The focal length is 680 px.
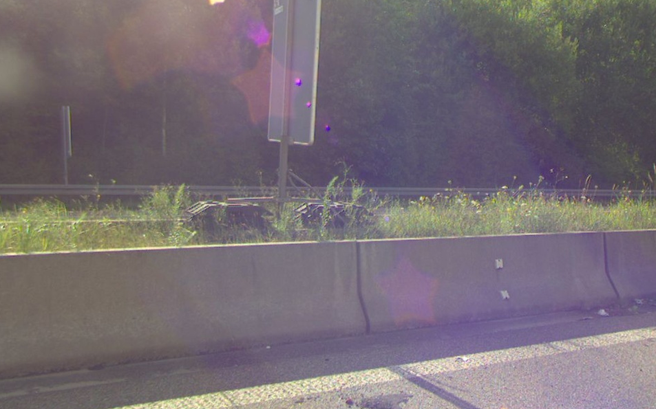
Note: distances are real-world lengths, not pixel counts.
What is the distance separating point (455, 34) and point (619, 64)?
11734 millimetres

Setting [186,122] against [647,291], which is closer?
[647,291]

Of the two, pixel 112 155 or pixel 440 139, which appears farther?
pixel 440 139

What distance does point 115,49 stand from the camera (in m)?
26.3

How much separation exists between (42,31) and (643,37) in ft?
108

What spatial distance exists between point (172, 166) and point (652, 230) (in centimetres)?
2230

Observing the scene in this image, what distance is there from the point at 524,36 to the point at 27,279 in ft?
111

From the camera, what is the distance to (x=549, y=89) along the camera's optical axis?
35849mm

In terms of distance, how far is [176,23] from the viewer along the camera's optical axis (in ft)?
86.0

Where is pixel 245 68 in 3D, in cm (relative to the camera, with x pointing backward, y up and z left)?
(-2784, 541, 339)

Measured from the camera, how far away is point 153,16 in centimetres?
2751

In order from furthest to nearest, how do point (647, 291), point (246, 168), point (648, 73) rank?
point (648, 73), point (246, 168), point (647, 291)

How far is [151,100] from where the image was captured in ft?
91.2

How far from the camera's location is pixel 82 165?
85.7 feet

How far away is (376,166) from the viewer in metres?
33.2

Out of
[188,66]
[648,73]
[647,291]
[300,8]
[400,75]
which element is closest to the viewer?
[300,8]

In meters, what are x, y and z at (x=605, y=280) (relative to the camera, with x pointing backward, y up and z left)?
(-8.09, -0.88, -3.36)

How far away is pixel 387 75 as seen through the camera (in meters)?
31.1

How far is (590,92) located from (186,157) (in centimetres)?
2489

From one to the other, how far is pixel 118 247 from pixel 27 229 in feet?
2.38

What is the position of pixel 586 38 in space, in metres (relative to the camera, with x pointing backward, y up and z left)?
(-39.54, 9.55, -15.53)

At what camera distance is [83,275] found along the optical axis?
17.6 feet
